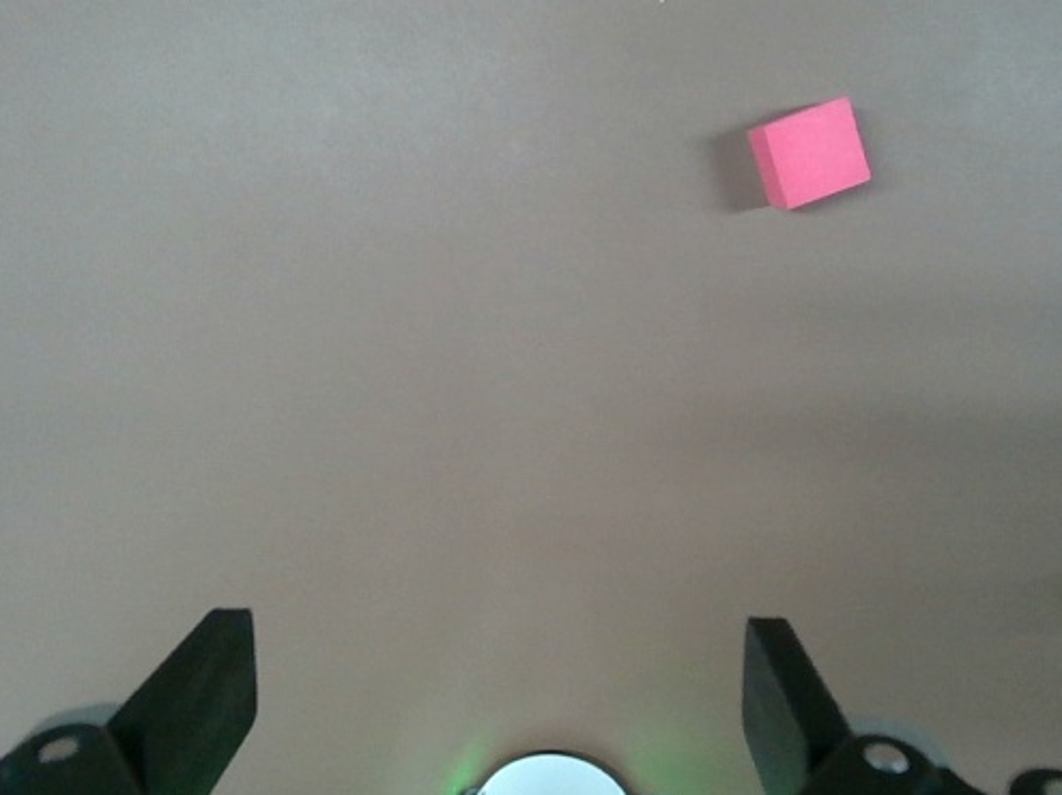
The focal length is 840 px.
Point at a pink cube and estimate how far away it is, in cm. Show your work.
Pixel: (811, 157)
Opposite edges: (796, 112), (825, 197)
Size in the image = √((825 − 796)² + (197 − 112)²) = 90 px
Actual size ≈ 6.1 cm
Distance = focal length × actual size / size in the image = 840 × 6.1 / 90 = 56.9 cm
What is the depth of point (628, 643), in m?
0.72
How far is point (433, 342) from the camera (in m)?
0.67
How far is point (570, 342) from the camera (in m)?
0.66
